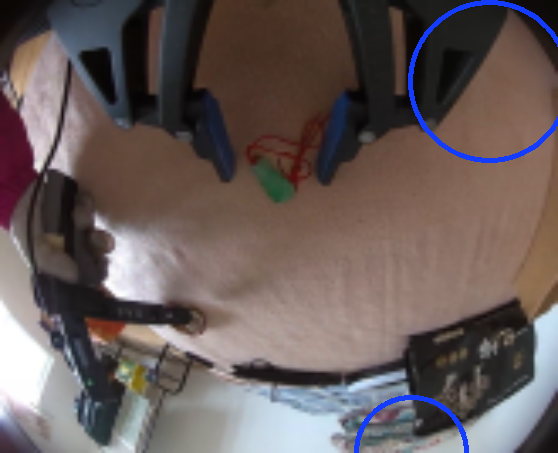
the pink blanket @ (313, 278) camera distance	174 mm
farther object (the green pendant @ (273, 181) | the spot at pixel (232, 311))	The spot at pixel (232, 311)
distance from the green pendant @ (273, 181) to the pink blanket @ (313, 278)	90 mm
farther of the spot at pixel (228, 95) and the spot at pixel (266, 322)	The spot at pixel (266, 322)
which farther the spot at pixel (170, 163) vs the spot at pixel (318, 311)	The spot at pixel (318, 311)
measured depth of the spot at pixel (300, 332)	238 mm
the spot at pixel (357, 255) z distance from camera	153 mm
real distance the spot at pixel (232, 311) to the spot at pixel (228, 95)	210 mm
